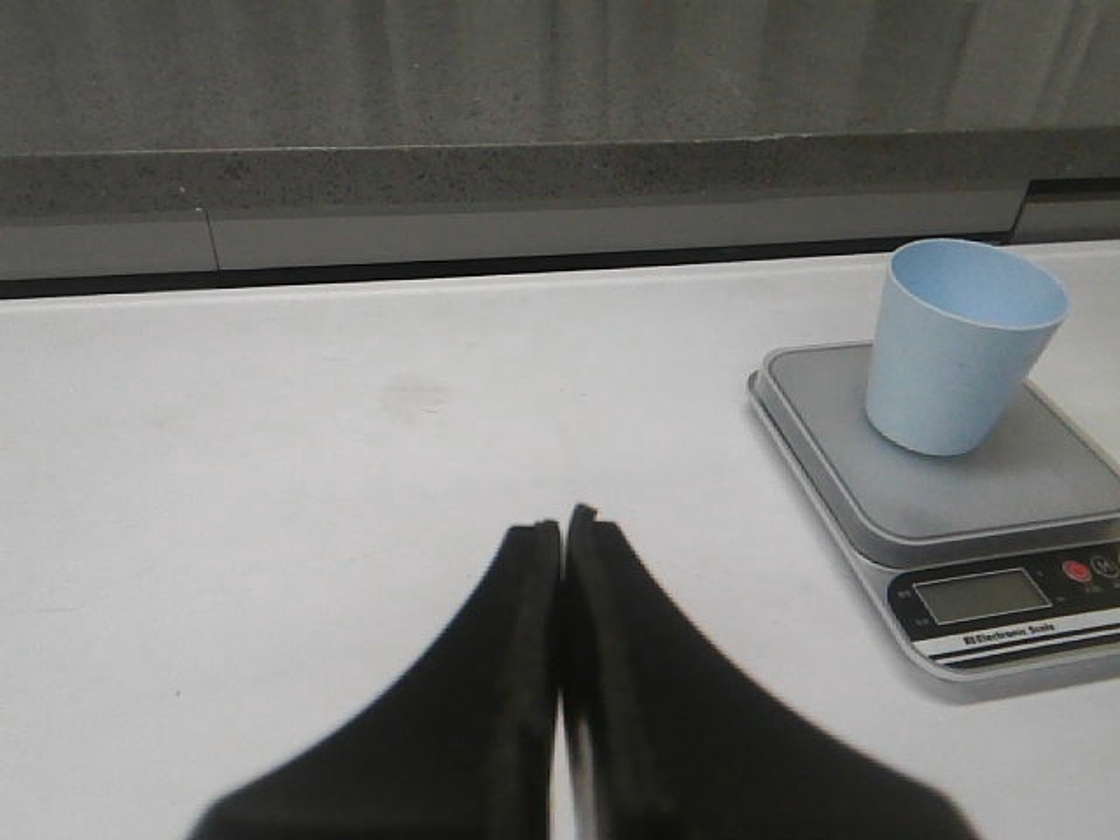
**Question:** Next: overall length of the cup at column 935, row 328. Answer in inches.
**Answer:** 3.9 in.

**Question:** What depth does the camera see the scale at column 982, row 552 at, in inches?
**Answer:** 15.0 in.

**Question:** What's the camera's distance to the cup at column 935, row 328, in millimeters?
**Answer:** 367 mm.

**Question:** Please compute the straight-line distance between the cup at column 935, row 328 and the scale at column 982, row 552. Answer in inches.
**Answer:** 4.1 in.

